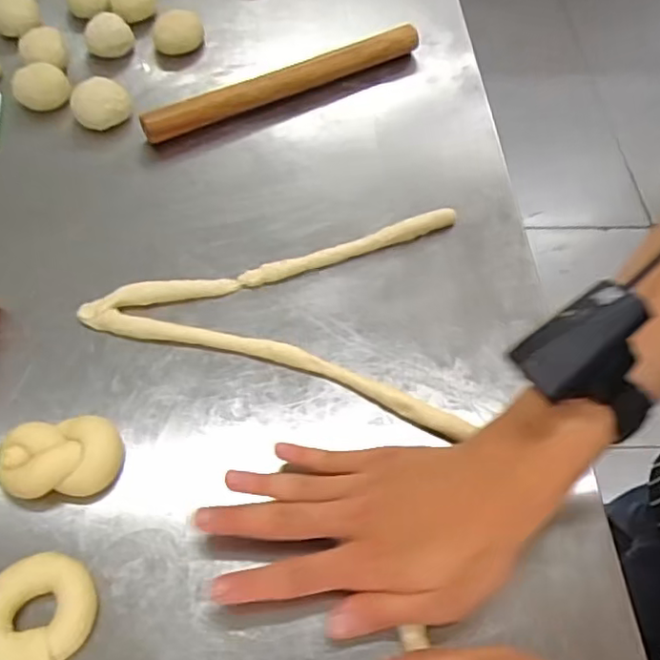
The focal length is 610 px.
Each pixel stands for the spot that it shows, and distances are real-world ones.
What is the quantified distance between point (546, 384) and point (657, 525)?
1.704ft

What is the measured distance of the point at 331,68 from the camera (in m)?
0.621

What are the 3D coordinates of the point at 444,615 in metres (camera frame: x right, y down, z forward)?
(0.062, 0.155, 0.330)

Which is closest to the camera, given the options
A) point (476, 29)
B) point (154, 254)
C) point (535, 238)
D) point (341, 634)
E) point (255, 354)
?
point (341, 634)

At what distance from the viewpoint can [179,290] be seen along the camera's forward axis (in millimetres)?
476

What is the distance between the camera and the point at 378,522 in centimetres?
35.1

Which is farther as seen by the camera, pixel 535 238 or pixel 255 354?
pixel 535 238

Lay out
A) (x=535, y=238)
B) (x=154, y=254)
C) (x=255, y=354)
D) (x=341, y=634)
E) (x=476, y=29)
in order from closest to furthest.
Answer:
(x=341, y=634), (x=255, y=354), (x=154, y=254), (x=535, y=238), (x=476, y=29)

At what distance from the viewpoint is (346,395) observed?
43.6 cm

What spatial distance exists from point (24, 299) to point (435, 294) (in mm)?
325

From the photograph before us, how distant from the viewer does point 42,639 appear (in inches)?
13.10

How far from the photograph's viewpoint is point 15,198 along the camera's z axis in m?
0.516

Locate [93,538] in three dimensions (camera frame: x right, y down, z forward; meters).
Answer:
(-0.145, 0.128, 0.373)

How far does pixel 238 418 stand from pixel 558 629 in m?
0.244

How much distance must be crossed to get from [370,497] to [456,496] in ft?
0.171

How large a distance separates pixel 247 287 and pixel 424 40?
15.00 inches

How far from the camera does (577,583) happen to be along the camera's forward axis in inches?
14.74

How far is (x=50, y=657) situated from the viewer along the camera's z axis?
32.9cm

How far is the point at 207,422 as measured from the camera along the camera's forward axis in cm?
43.3

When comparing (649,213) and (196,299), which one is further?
(649,213)

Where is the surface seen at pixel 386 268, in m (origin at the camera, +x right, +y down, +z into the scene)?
(0.047, -0.051, 0.505)

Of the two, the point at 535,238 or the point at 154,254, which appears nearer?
the point at 154,254

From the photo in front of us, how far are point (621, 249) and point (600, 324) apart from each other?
4.429 ft
